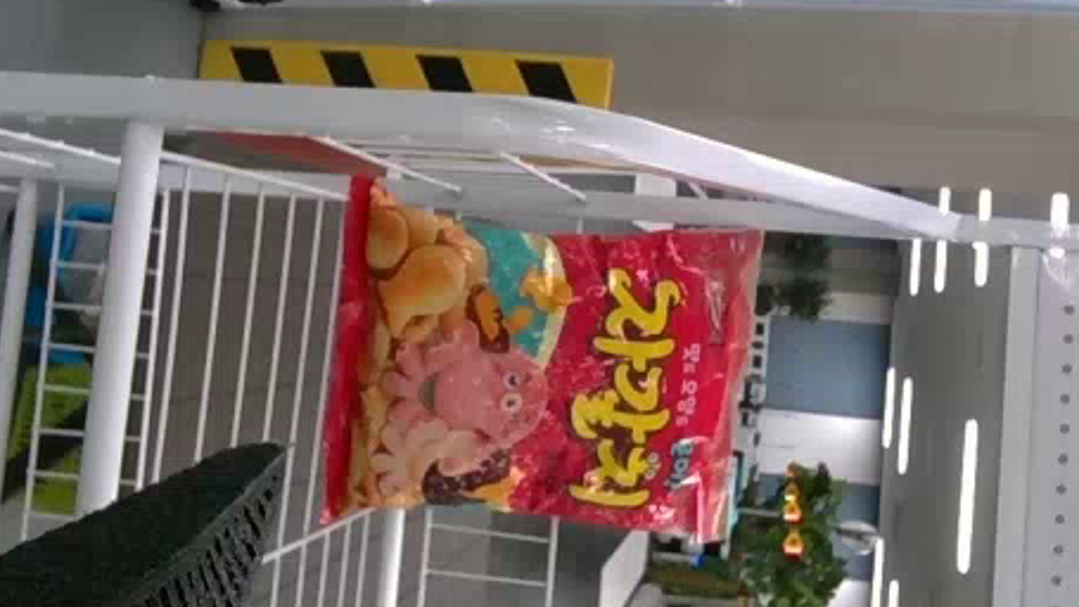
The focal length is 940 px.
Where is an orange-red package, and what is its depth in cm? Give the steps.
Pixel: (539, 373)
Edges: (338, 348), (734, 397)
Span in pixels = √((734 − 338)² + (397 − 348)²) = 399 px
Physical span ≈ 21.1 cm
Depth = focal length × physical span / span in pixels = 940 × 21.1 / 399 = 49.7 cm
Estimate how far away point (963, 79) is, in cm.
151.2
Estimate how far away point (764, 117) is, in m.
1.585
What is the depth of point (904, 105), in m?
1.525
